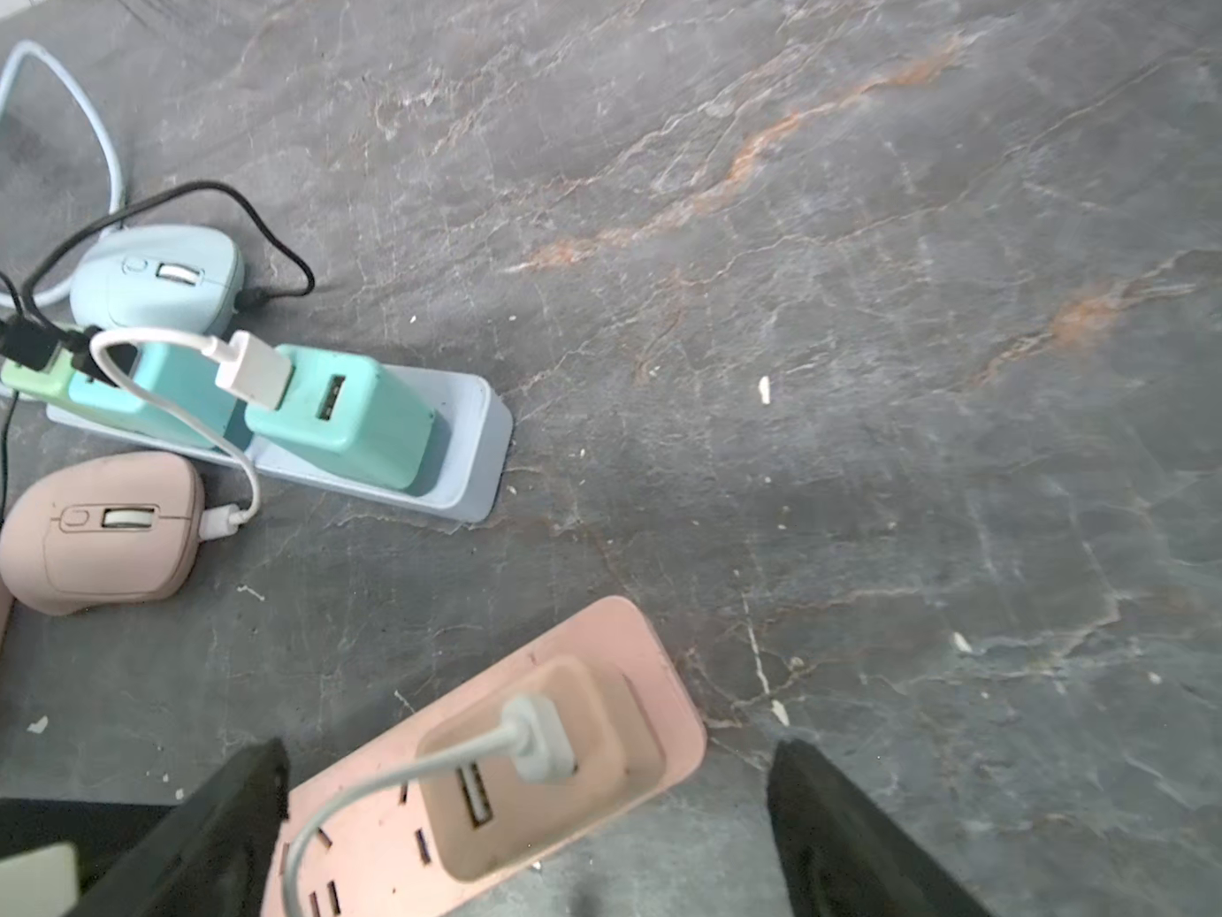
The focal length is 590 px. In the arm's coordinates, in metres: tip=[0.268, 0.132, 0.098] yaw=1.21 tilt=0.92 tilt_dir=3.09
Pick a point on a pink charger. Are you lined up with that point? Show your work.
Pink charger: at (595, 760)
Spot straight below the gripper: (548, 768)
Gap right in the picture ≈ 0.006 m
Gap up in the picture ≈ 0.001 m
Picture right, in the arm's axes = (cos(yaw), sin(yaw)) = (cos(1.21), sin(1.21)) = (0.353, 0.936)
Picture up, in the arm's axes = (-sin(yaw), cos(yaw)) = (-0.936, 0.353)
Move = gap right × picture right + gap up × picture up = 0.006 × (0.353, 0.936) + 0.001 × (-0.936, 0.353) = (0.001, 0.006) m
Target = tip + move = (0.268, 0.132) + (0.001, 0.006) = (0.269, 0.138) m
Distance to move = √(0.001² + 0.006²) = 0.006 m
Lined up (within 0.02 m)? 0.006 < 0.02, so yes
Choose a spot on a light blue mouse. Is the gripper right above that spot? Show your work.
Light blue mouse: at (159, 274)
Spot straight below the gripper: (548, 768)
Gap right in the picture ≈ -0.207 m
Gap up in the picture ≈ 0.180 m
Picture right, in the arm's axes = (cos(yaw), sin(yaw)) = (cos(1.21), sin(1.21)) = (0.353, 0.936)
Picture up, in the arm's axes = (-sin(yaw), cos(yaw)) = (-0.936, 0.353)
Move = gap right × picture right + gap up × picture up = -0.207 × (0.353, 0.936) + 0.180 × (-0.936, 0.353) = (-0.242, -0.130) m
Target = tip + move = (0.268, 0.132) + (-0.242, -0.130) = (0.026, 0.002) m
Distance to move = √((-0.242)² + (-0.130)²) = 0.275 m
Lined up (within 0.02 m)? 0.275 ≥ 0.02, so no
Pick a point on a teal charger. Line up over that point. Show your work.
Teal charger: at (340, 423)
Spot straight below the gripper: (548, 768)
Gap right in the picture ≈ -0.059 m
Gap up in the picture ≈ 0.072 m
Picture right, in the arm's axes = (cos(yaw), sin(yaw)) = (cos(1.21), sin(1.21)) = (0.353, 0.936)
Picture up, in the arm's axes = (-sin(yaw), cos(yaw)) = (-0.936, 0.353)
Move = gap right × picture right + gap up × picture up = -0.059 × (0.353, 0.936) + 0.072 × (-0.936, 0.353) = (-0.088, -0.030) m
Target = tip + move = (0.268, 0.132) + (-0.088, -0.030) = (0.180, 0.102) m
Distance to move = √((-0.088)² + (-0.030)²) = 0.093 m
Lined up to begin with (within 0.02 m)? 0.093 ≥ 0.02, so no
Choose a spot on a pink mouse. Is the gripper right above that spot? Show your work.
Pink mouse: at (98, 533)
Spot straight below the gripper: (548, 768)
Gap right in the picture ≈ -0.205 m
Gap up in the picture ≈ 0.066 m
Picture right, in the arm's axes = (cos(yaw), sin(yaw)) = (cos(1.21), sin(1.21)) = (0.353, 0.936)
Picture up, in the arm's axes = (-sin(yaw), cos(yaw)) = (-0.936, 0.353)
Move = gap right × picture right + gap up × picture up = -0.205 × (0.353, 0.936) + 0.066 × (-0.936, 0.353) = (-0.134, -0.169) m
Target = tip + move = (0.268, 0.132) + (-0.134, -0.169) = (0.134, -0.037) m
Distance to move = √((-0.134)² + (-0.169)²) = 0.216 m
Lined up (within 0.02 m)? 0.216 ≥ 0.02, so no
